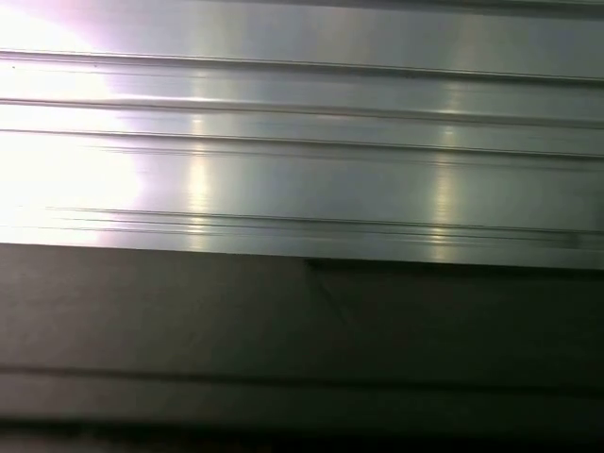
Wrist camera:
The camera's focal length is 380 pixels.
range to the point at <403, 48> = 0.193 m
the point at <338, 47> z distance from camera = 0.192 m
sensor-to-point at <356, 33> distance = 0.192 m
the point at <338, 47> → the point at <340, 40> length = 0.004 m
